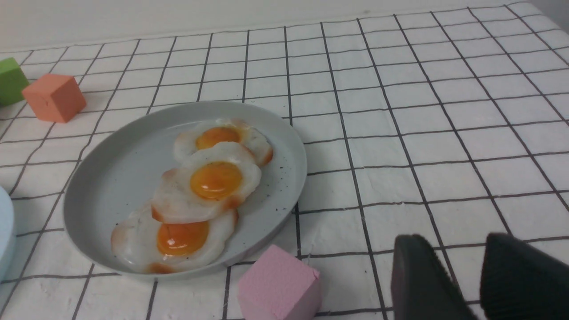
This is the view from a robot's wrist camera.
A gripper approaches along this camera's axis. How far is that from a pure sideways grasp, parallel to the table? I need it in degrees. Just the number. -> 42
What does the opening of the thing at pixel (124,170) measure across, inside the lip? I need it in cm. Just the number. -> 16.9
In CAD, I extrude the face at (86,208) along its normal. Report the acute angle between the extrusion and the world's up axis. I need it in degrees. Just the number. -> 38
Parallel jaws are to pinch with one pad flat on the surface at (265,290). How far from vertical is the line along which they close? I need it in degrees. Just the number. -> 4
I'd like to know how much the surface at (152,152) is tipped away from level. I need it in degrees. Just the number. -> 2
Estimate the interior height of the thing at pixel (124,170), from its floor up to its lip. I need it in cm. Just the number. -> 1.7
